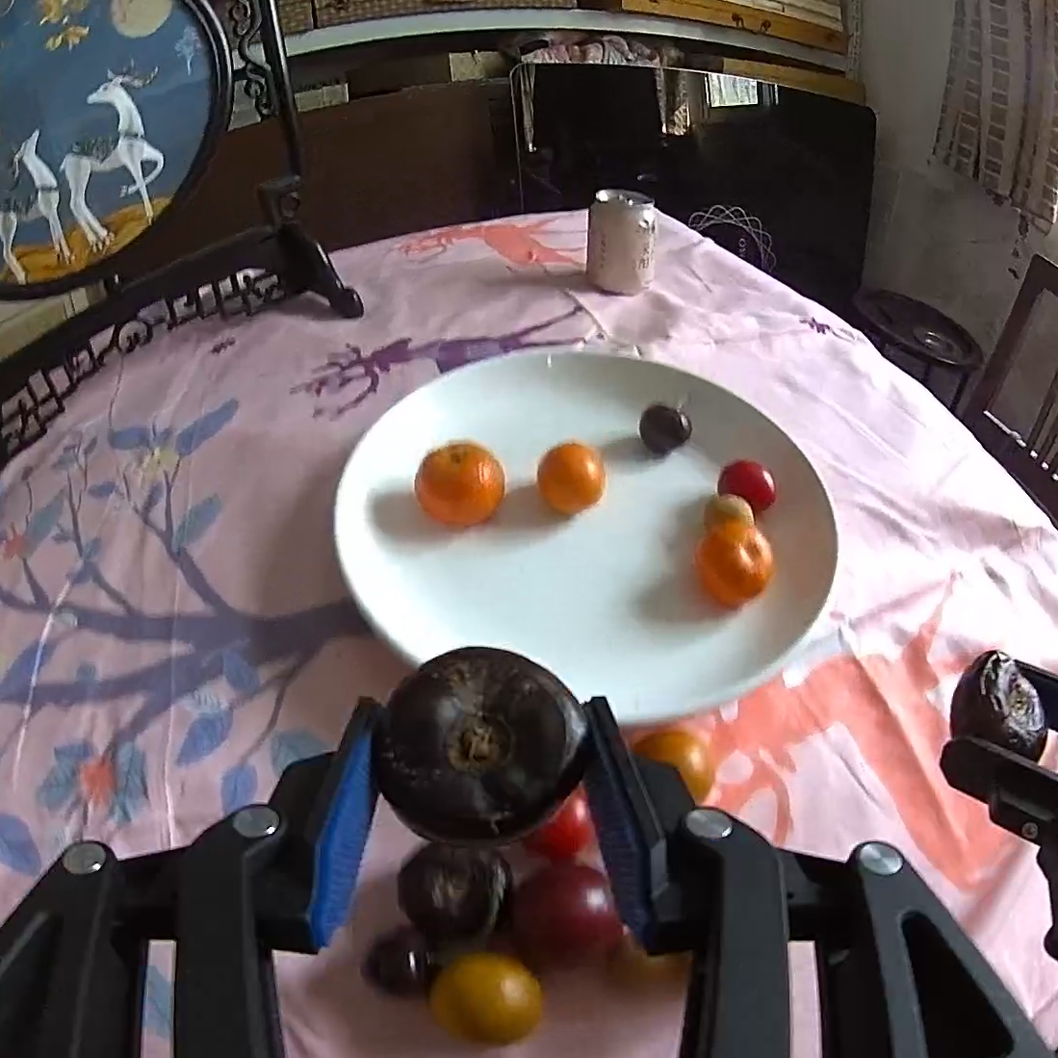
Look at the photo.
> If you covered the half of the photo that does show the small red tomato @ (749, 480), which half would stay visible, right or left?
left
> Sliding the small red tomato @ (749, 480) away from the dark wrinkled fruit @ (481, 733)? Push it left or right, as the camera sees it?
right
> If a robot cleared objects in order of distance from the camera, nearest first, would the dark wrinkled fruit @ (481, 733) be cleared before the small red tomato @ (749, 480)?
yes
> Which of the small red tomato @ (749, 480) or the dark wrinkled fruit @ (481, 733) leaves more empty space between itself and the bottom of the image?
the small red tomato
